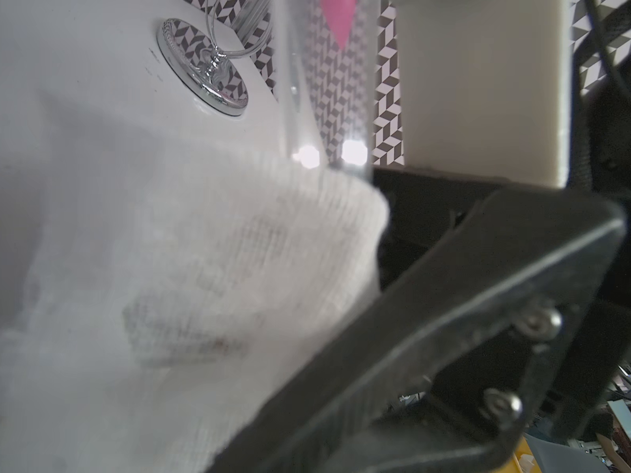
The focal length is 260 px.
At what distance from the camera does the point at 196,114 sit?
1.288 ft

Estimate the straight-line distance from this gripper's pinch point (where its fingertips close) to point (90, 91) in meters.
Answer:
0.346

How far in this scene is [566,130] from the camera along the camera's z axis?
0.070 meters

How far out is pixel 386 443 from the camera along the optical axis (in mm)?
51

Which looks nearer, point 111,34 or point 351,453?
point 351,453

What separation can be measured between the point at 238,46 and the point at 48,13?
0.422 metres

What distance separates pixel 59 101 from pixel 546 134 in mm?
348

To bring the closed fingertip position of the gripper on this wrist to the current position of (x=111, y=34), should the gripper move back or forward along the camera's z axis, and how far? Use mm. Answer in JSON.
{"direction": "forward", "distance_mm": 242}

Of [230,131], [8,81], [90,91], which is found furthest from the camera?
[230,131]

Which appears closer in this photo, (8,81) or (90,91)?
(8,81)

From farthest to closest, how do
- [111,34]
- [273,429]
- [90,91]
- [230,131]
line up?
[230,131], [111,34], [90,91], [273,429]

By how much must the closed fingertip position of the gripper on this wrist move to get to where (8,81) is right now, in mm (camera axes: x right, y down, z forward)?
(-247, -172, 127)

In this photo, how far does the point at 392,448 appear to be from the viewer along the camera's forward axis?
5.0 cm

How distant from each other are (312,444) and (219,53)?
562mm

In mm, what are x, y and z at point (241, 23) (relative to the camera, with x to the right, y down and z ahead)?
(-174, -469, 654)

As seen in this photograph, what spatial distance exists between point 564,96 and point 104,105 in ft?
1.183

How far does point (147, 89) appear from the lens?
1.103 ft

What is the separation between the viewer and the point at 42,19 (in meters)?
0.271

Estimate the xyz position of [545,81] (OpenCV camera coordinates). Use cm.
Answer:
(5.5, -3.5, 6.6)

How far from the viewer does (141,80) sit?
33.7cm

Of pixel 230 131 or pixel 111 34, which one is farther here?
pixel 230 131

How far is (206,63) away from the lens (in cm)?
42.7

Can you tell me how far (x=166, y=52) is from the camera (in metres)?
0.387

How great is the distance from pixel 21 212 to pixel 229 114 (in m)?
0.322

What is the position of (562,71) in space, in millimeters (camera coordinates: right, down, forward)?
(58, -36, 65)
